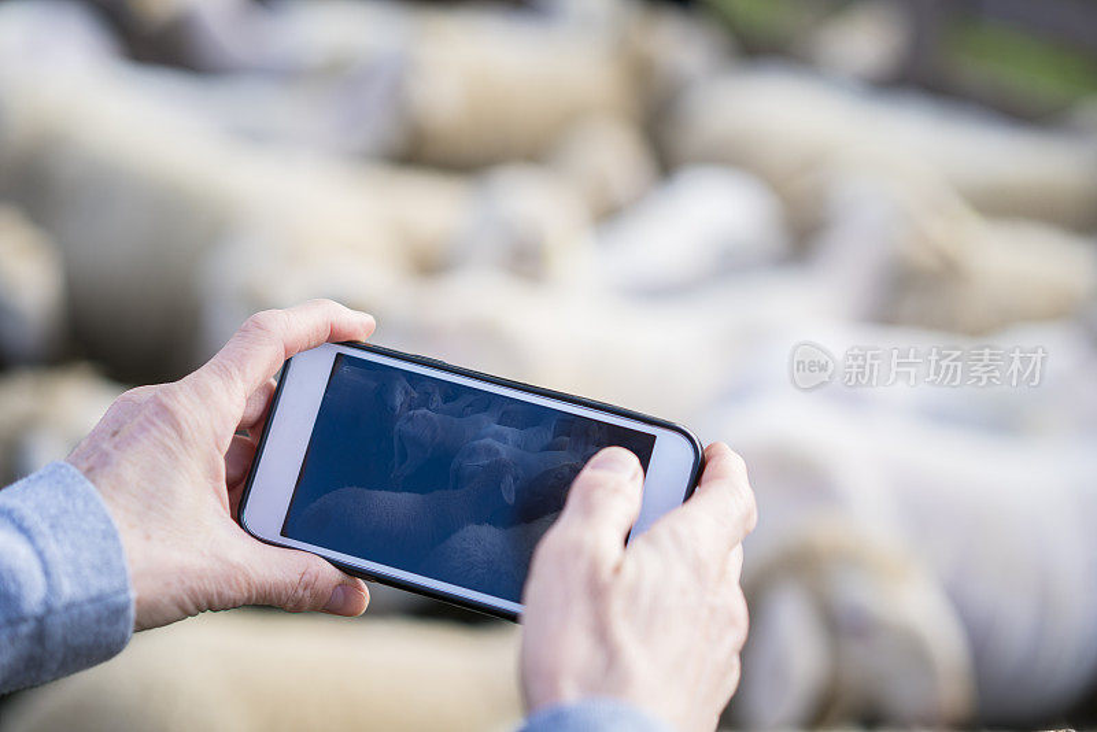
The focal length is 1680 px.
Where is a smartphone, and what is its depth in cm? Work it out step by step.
Position in the image: (436, 470)
Edges: (255, 466), (695, 479)
Size in pixels = sqrt((695 - 255)**2 + (479 - 466)**2) = 440 px
Real size ~ 13.4 cm
Distance from the camera = focal length * real size / size in pixels = 1680 * 13.4 / 440 = 51.2 cm
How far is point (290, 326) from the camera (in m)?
0.519
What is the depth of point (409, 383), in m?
0.522
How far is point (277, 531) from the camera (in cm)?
51.8
